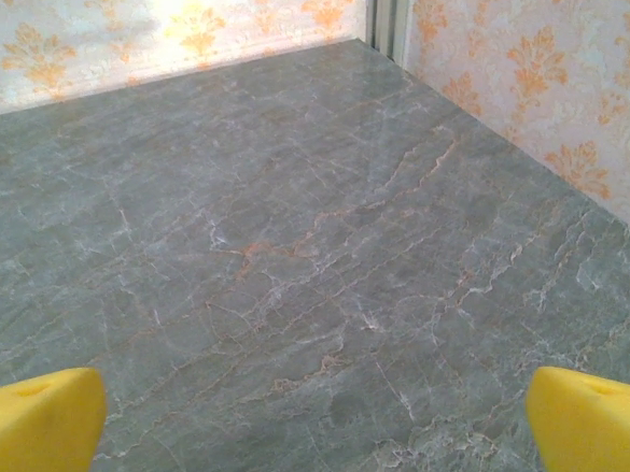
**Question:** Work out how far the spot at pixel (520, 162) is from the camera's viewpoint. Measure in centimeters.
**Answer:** 28.9 cm

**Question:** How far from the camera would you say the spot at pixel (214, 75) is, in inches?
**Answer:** 16.2 in

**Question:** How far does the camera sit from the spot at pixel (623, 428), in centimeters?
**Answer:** 6.7 cm

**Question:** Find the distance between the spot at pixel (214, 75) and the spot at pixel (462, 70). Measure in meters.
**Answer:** 0.241 m

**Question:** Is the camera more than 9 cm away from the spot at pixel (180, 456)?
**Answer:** Yep

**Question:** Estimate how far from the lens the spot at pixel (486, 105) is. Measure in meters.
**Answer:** 0.384 m

